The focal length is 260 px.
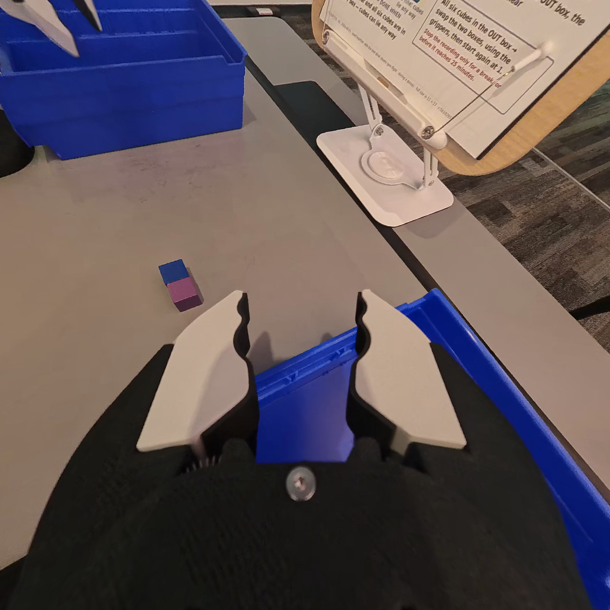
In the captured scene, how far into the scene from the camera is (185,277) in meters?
0.279

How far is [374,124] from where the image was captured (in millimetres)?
443

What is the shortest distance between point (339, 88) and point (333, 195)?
316 millimetres

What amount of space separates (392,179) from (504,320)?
10.76 inches

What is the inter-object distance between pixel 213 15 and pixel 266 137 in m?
0.170

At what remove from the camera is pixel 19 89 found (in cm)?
27.1

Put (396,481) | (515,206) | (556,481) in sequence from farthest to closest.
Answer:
(515,206)
(556,481)
(396,481)

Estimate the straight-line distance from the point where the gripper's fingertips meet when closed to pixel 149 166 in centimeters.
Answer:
37.1

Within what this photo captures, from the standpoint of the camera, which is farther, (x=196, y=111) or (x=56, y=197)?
(x=196, y=111)

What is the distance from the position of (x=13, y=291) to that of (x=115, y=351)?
0.130m

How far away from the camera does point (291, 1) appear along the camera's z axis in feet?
7.694

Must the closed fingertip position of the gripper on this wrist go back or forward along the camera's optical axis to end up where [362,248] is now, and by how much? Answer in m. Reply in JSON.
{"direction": "forward", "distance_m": 0.219}

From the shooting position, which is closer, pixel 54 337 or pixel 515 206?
pixel 54 337

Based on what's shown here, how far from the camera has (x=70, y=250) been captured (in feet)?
0.975

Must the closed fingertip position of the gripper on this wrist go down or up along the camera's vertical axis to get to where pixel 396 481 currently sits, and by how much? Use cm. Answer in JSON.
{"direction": "down", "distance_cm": 4.1}

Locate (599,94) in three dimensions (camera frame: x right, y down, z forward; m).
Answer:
(3.142, -2.252, 2.735)

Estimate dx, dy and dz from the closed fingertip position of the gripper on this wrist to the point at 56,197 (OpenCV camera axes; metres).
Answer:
(-0.314, -0.130, 0.179)

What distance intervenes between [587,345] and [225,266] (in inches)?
19.60

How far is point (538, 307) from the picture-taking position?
36.5cm

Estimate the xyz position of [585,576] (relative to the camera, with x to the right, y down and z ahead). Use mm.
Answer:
(186, 180, 169)

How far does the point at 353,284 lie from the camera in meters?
0.337

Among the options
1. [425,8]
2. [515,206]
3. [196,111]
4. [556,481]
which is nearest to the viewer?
[556,481]

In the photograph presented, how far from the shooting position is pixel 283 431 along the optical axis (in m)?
0.250

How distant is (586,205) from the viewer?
177.8 cm

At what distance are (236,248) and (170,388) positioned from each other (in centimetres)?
28.1

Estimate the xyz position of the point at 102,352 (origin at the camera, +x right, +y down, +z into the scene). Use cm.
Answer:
(-20.4, 4.8, 25.7)

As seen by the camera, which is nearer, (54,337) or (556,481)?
(556,481)
